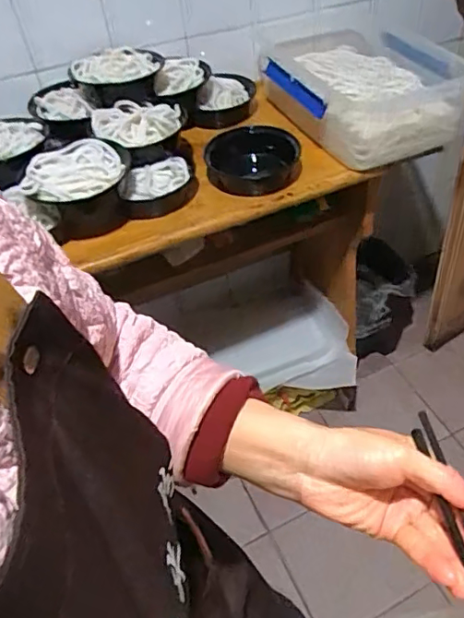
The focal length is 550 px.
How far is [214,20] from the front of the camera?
1216 millimetres

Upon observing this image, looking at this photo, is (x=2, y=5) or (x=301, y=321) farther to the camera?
(x=301, y=321)

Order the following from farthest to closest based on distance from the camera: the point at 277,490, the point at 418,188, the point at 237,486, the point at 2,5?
the point at 418,188 > the point at 237,486 > the point at 2,5 > the point at 277,490

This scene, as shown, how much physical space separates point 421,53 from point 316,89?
257 millimetres

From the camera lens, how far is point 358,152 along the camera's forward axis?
968 millimetres

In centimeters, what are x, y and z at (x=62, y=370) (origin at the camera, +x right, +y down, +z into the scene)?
(-7.6, 2.8, 25.8)

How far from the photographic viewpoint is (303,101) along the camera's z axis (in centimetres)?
99.5

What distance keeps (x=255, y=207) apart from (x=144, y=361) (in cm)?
55.5

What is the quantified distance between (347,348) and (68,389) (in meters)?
1.310

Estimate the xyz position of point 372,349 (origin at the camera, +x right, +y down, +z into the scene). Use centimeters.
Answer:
(47.0, 13.5, 181.4)

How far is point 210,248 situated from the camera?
1.151m

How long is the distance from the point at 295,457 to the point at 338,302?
1148 mm

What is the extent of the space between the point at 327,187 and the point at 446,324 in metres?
1.069

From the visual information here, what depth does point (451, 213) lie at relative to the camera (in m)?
1.647

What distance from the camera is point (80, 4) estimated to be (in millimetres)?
1077

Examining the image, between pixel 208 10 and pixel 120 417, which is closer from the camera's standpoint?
pixel 120 417

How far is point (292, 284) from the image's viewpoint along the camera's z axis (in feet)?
5.177

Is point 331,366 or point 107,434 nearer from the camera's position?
point 107,434

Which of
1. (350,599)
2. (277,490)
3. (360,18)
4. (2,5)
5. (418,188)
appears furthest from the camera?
(418,188)

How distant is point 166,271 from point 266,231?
231 millimetres

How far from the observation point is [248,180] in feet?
3.297

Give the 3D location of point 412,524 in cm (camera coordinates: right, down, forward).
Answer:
(12.4, 14.8, 37.0)

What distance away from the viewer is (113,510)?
0.262m
